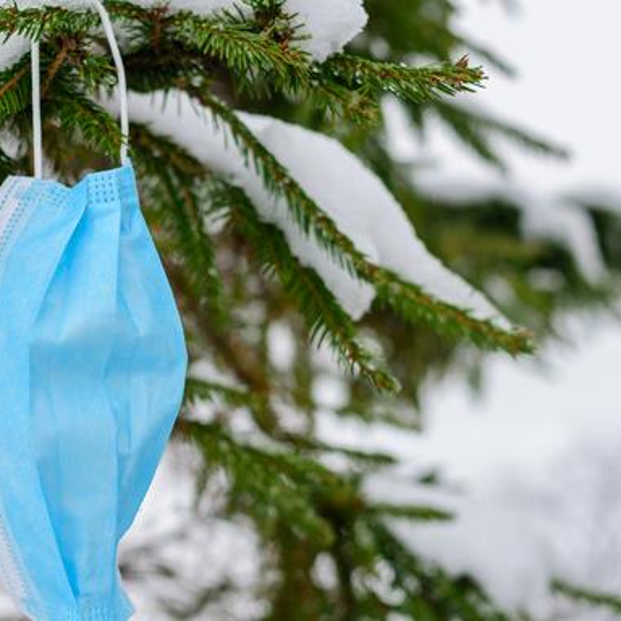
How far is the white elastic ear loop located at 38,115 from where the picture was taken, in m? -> About 0.533 m.
